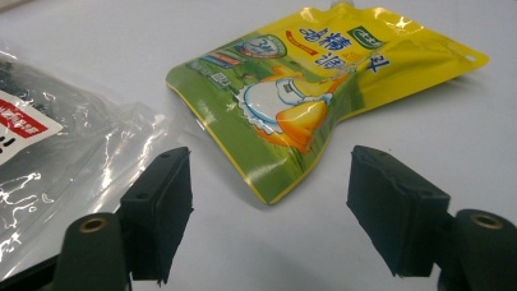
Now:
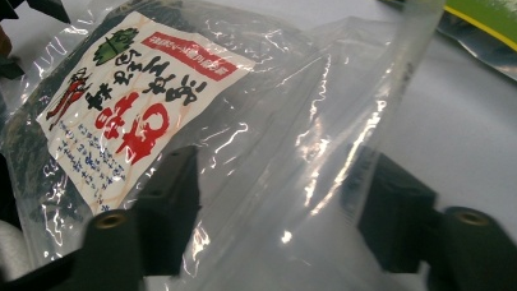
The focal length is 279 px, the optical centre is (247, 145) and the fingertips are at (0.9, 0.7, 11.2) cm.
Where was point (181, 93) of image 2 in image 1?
out of view
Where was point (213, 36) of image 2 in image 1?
[31, 101]
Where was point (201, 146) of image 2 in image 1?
out of view
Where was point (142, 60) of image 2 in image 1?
out of view
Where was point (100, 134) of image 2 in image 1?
out of view
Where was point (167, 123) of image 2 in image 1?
out of view
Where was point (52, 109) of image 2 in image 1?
out of view
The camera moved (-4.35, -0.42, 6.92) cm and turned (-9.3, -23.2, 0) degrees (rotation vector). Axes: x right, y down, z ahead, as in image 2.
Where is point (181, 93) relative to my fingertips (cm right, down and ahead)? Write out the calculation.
Same point in image 1: out of view, so can't triangulate
Estimated depth ≈ 13.2 cm
Right of the camera = (x - centre x) · depth / focal length = (181 - 247) · 13.2 / 279 = -3.1 cm
Down from the camera = (y - centre y) · depth / focal length = (93 - 145) · 13.2 / 279 = -2.5 cm
From the fingertips = (right, down, depth) - fingertips = (-3.1, -2.5, 13.2) - (0.9, 0.7, 11.2) = (-4.0, -3.2, 2.0) cm
Between the fingers? no
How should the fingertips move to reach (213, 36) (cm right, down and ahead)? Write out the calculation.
Same point in image 1: (31, 101)
Lens distortion: small
Without the rotation = (31, 101) rotated by (9.3, 23.2, 0) degrees = (171, 65)
Disparity in x = 171 - 213 = -42 px
Pixels from centre = 171 - 247 = -76 px
Depth = (focal length · move right - pixels from centre · move ahead) / disparity = (279 · (-4.35) - (-76) · 6.92) / (-42) = (-1213.65 - (-525.92)) / (-42) = -687.73 / (-42) = 16.4 cm
Right of the camera = (x - centre x) · depth / focal length = (213 - 247) · 16.4 / 279 = -2.0 cm
Down from the camera = (y - centre y) · depth / focal length = (36 - 145) · 16.4 / 279 = -6.4 cm
From the fingertips = (right, down, depth) - fingertips = (-2.0, -6.4, 16.4) - (0.9, 0.7, 11.2) = (-2.9, -7.1, 5.2) cm
Between the fingers? no
